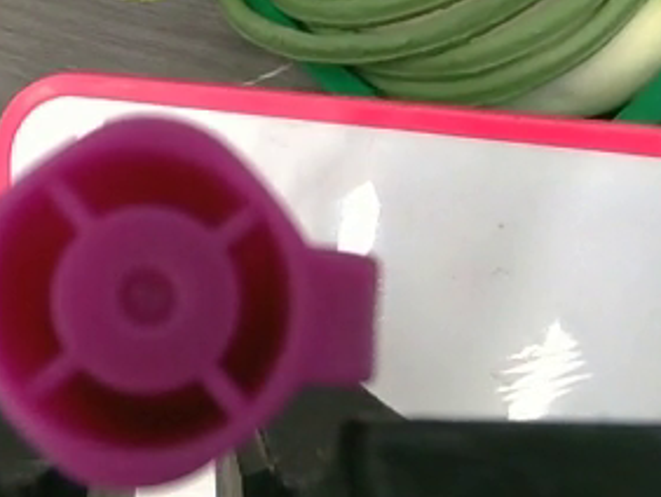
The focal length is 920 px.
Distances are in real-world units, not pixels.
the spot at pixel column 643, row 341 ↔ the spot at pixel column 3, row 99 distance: 14.3 inches.
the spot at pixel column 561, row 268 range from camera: 8.2 inches.
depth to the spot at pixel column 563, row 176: 8.0 inches.
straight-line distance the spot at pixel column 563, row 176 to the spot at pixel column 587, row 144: 0.3 inches.
